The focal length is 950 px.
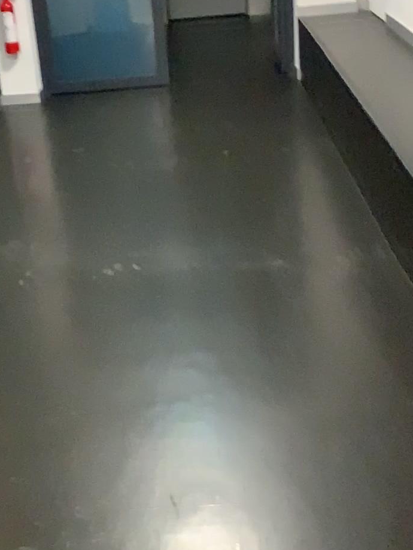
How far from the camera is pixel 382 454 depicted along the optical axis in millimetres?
2707

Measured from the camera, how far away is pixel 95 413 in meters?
3.05

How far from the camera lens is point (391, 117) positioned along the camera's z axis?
4.56m

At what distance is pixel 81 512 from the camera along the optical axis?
2536 mm

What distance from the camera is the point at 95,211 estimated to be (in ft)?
16.3

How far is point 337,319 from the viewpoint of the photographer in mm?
3574

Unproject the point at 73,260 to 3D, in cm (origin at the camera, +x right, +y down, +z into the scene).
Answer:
(-61, -6, 434)

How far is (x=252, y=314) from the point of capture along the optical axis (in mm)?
3687

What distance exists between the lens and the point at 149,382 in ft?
10.6

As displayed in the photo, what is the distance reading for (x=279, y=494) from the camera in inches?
101
